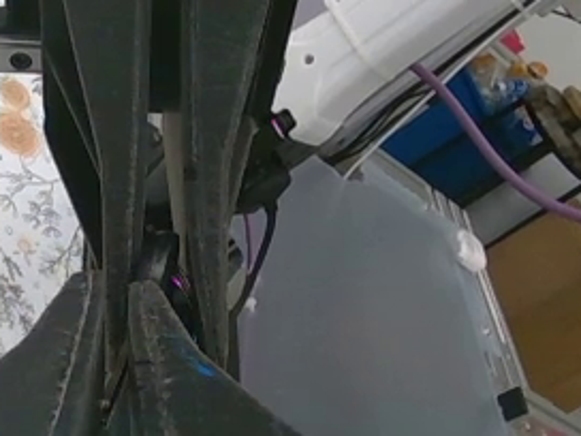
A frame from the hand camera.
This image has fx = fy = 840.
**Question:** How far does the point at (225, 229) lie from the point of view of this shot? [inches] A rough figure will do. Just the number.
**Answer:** 7

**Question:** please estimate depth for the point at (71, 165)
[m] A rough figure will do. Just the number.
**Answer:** 0.20

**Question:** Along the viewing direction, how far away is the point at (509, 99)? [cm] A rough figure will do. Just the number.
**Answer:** 263

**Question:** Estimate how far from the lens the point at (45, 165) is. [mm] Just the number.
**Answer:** 573

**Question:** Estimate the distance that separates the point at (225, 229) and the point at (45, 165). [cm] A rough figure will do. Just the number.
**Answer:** 43

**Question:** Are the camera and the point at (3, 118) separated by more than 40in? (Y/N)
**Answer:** N

